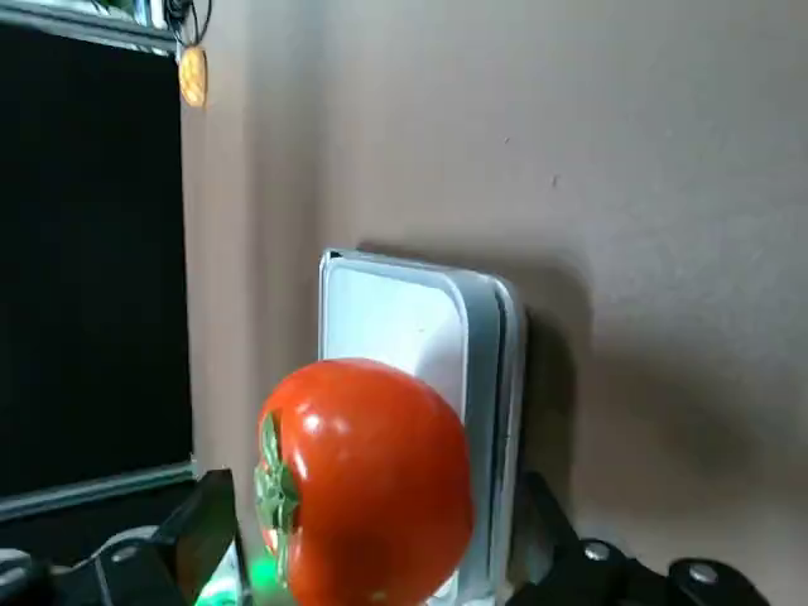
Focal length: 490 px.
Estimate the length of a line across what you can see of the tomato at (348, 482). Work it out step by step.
Real span ≈ 6.6 cm
Edges: (258, 482), (470, 482)
Apparent span = 470 − 258 = 212 px
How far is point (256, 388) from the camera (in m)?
0.629
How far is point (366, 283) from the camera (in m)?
0.243
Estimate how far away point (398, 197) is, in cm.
28.3
